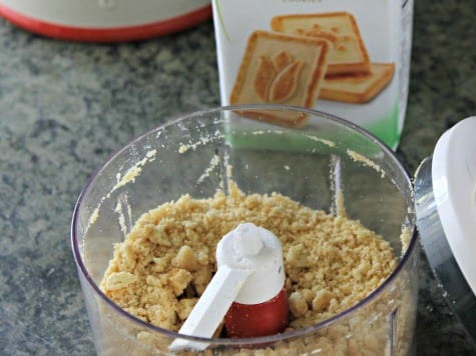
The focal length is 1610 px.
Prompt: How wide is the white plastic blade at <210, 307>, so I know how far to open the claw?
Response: Approximately 1.0 centimetres

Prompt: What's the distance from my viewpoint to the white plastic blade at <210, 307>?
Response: Approximately 56.6 centimetres

